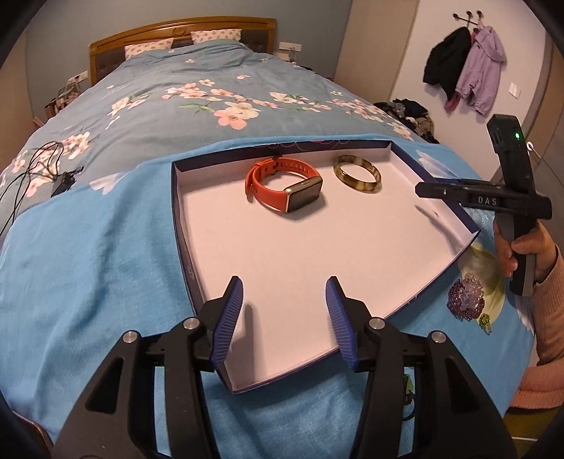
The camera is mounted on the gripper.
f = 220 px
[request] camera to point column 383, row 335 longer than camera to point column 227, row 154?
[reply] no
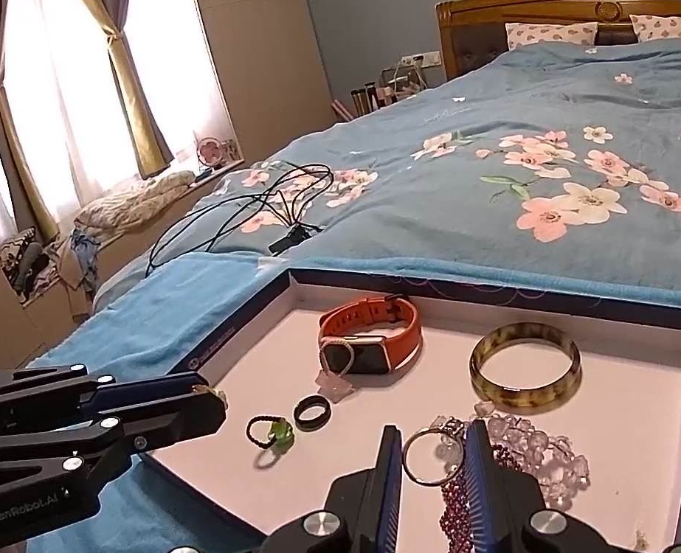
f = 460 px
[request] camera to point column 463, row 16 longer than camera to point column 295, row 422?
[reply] yes
